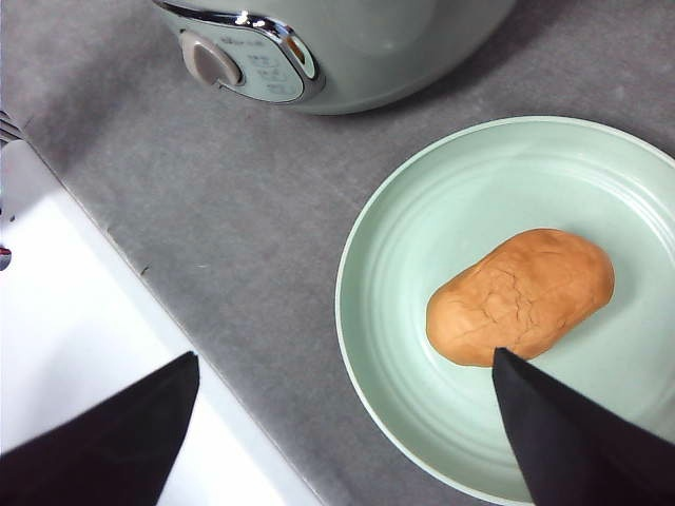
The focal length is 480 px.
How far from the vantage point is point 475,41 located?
27.6 centimetres

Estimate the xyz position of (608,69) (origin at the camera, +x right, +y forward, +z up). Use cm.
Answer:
(15.6, 28.5, 10.9)

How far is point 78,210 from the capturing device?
401 mm

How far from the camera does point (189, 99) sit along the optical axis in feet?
1.287

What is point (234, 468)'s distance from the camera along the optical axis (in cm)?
29.9

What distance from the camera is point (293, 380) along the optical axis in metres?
0.301

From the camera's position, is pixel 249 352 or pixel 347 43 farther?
pixel 249 352

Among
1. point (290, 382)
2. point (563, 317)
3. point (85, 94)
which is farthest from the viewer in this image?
point (85, 94)

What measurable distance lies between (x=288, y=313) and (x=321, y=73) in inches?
5.92

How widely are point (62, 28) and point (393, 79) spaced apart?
1.261 ft

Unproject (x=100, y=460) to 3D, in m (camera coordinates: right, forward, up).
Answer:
(-0.041, 0.081, -0.035)

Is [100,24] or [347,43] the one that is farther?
[100,24]

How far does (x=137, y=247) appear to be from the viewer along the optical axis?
37.0 cm

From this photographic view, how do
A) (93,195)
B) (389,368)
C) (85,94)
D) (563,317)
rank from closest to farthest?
(563,317)
(389,368)
(93,195)
(85,94)

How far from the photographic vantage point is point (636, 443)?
0.262ft

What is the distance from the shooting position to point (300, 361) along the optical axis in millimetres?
303

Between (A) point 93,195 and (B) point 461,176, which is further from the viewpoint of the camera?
(A) point 93,195

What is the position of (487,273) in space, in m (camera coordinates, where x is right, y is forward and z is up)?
(0.067, 0.225, -0.010)

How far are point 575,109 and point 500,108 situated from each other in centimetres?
4.3

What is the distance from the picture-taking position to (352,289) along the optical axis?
28.1cm

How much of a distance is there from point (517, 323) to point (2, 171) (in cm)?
47.3

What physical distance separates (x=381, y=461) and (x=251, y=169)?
0.715 feet

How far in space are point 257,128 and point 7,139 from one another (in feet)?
0.899
